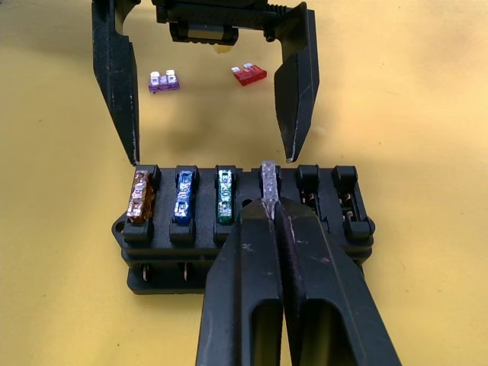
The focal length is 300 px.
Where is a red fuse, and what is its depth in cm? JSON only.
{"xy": [249, 74], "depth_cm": 18.6}
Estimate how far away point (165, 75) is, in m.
0.182
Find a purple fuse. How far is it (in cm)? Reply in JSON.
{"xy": [162, 81], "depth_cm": 17.8}
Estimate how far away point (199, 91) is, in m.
0.180
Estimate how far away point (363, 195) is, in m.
0.147
